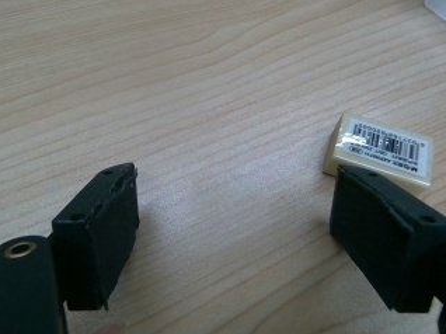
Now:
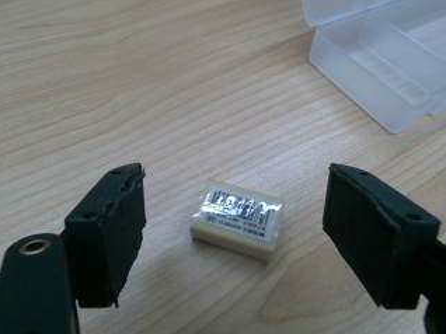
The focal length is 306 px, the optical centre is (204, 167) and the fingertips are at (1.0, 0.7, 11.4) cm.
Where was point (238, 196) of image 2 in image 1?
[381, 130]
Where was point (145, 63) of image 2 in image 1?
out of view
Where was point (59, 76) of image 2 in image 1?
[154, 7]
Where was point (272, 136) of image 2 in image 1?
[394, 79]
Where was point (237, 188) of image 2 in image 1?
[378, 122]
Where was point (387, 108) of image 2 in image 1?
out of view
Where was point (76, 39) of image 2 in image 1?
out of view
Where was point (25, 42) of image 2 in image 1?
out of view
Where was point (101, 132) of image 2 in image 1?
[208, 64]
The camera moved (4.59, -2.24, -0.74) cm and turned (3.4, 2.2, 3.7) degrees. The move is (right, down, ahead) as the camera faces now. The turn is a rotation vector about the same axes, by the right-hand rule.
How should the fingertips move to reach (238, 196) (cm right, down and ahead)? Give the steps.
Same point in image 1: (381, 130)
Lens distortion: small
With the camera's turn undone = (381, 130) rotated by (-3.4, -2.2, -3.7) degrees = (363, 138)
Parallax in x = 363 - 238 = 125 px
Pixels from centre = 363 - 204 = 159 px
Depth = (focal length * move right - pixels from centre * move ahead) / parallax = (306 * 4.59 - 159 * (-0.74)) / 125 = (1404.54 - (-117.66)) / 125 = 1522.2 / 125 = 12.2 cm
Right of the camera = (x - centre x) * depth / focal length = (238 - 204) * 12.2 / 306 = 1.4 cm
Down from the camera = (y - centre y) * depth / focal length = (196 - 167) * 12.2 / 306 = 1.2 cm
From the fingertips = (right, down, depth) - fingertips = (1.4, 1.2, 12.2) - (1.0, 0.7, 11.4) = (0.4, 0.5, 0.8) cm
Would closing now pinch that exact spot? maybe
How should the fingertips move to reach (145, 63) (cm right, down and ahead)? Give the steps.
Same point in image 1: out of view, so can't triangulate
Depth ~ 18.5 cm
Right of the camera = (x - centre x) * depth / focal length = (145 - 204) * 18.5 / 306 = -3.6 cm
Down from the camera = (y - centre y) * depth / focal length = (63 - 167) * 18.5 / 306 = -6.3 cm
From the fingertips = (right, down, depth) - fingertips = (-3.6, -6.3, 18.5) - (1.0, 0.7, 11.4) = (-4.6, -7.0, 7.1) cm
Would closing now pinch that exact spot? no
